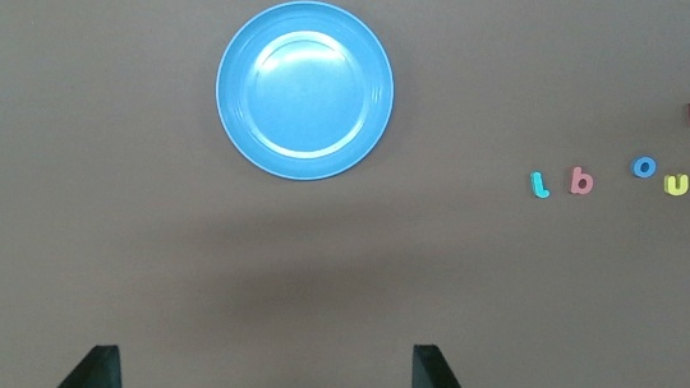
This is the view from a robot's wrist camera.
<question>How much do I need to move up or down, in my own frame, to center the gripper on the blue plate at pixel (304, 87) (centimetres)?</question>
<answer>Up by 12.0 centimetres.</answer>
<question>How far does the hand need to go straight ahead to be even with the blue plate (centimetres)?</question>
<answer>41.3 centimetres.</answer>
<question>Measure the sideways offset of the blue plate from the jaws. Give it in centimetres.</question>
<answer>Right by 1.6 centimetres.</answer>
